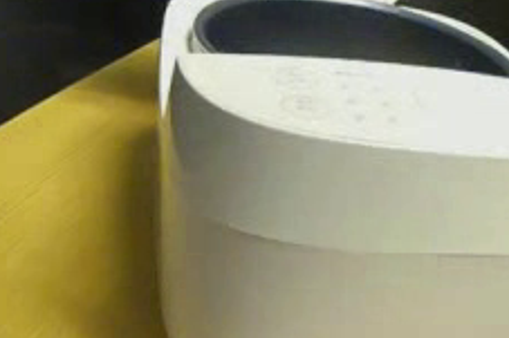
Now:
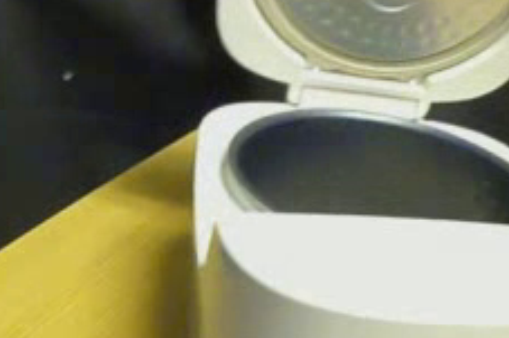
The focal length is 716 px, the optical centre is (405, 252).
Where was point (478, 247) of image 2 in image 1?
[456, 89]
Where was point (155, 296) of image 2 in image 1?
[120, 186]
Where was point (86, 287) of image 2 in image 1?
[49, 181]
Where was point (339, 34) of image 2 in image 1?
out of view
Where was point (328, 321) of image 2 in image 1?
[302, 151]
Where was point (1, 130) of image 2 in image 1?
out of view
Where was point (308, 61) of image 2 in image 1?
out of view
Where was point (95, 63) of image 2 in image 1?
out of view
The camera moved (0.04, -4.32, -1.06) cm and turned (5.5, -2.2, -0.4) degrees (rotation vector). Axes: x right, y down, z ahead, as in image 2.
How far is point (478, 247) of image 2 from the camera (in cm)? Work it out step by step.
Match in image 1: (456, 89)
Lens distortion: too large to triangulate
Depth by eye ≈ 28.6 cm
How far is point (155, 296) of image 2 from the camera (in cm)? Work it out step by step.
Match in image 1: (120, 186)
Lens distortion: too large to triangulate
Depth by eye ≈ 50.3 cm
